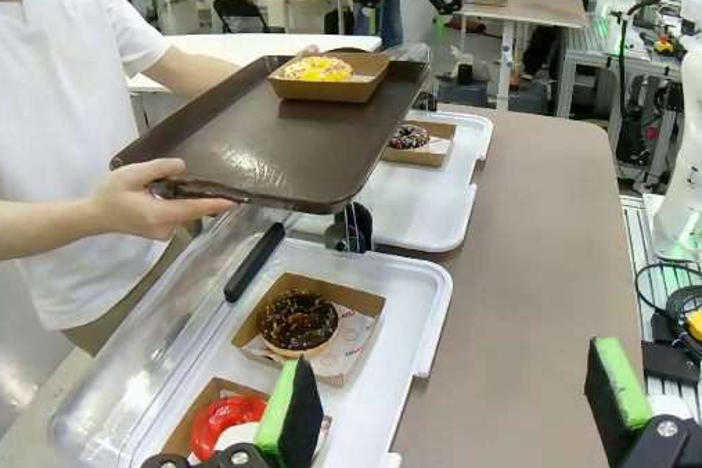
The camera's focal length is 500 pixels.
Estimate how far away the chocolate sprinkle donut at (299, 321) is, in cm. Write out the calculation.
Real size ≈ 8.9 cm
Edges: (261, 319), (337, 319)
Apparent size = 337 - 261 = 76 px
Distance from the camera = focal length · real size / apparent size = 500 · 8.9 / 76 = 58.6 cm
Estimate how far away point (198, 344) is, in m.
0.547
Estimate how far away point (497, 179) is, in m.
0.881
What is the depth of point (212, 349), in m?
0.542
